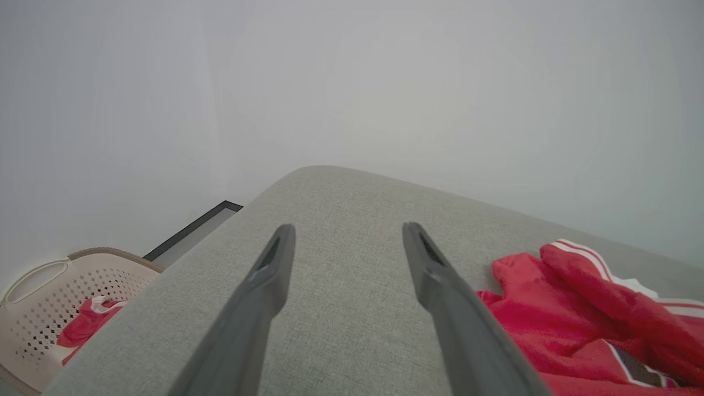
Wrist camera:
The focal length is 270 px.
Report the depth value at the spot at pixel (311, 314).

Approx. 0.210 meters.

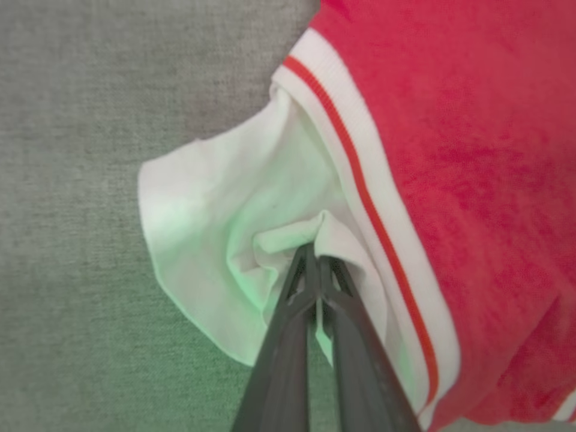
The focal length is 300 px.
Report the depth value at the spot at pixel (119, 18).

Approx. 0.091 meters.

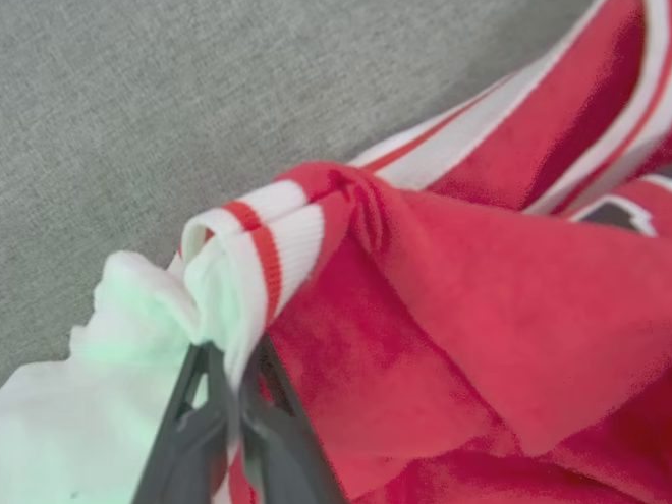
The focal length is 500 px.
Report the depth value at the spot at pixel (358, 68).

Approx. 0.147 meters.

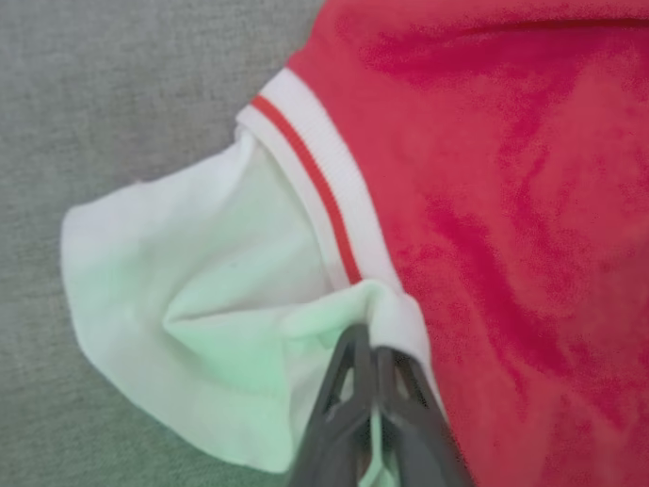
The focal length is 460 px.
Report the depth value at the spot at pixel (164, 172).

Approx. 0.127 meters.

